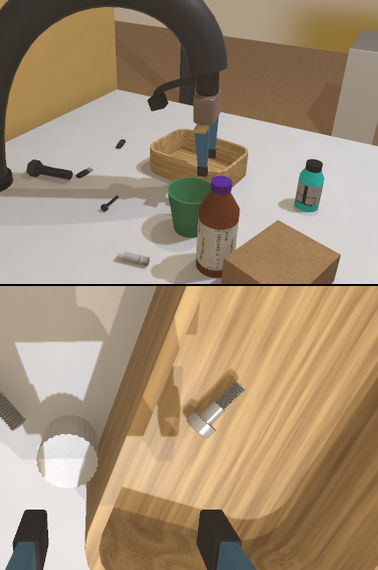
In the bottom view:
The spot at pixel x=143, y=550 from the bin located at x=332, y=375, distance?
5.5 inches

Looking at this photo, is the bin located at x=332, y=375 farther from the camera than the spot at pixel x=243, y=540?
No

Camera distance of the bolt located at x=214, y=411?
7.0 inches

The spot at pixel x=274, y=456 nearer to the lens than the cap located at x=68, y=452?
No

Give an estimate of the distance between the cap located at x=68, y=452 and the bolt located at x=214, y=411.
3.1 inches

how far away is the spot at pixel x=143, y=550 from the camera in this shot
7.2 inches

